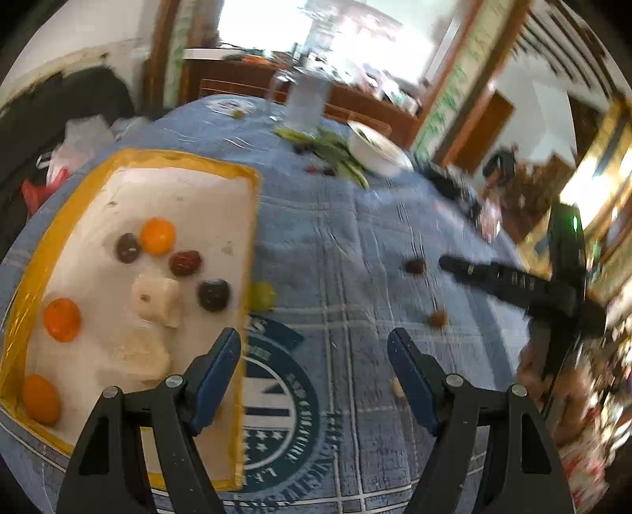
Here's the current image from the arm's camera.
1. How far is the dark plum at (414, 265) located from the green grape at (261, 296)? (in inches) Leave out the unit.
7.5
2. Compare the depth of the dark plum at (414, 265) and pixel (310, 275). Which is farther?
dark plum at (414, 265)
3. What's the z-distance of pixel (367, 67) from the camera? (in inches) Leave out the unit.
33.2
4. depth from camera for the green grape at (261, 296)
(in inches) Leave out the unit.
7.2
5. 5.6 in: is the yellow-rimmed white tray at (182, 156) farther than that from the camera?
Yes.
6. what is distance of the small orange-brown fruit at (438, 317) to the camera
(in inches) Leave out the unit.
9.2
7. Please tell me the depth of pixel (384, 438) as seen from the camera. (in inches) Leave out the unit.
5.6
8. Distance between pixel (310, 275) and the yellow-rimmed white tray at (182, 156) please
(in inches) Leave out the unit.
8.0
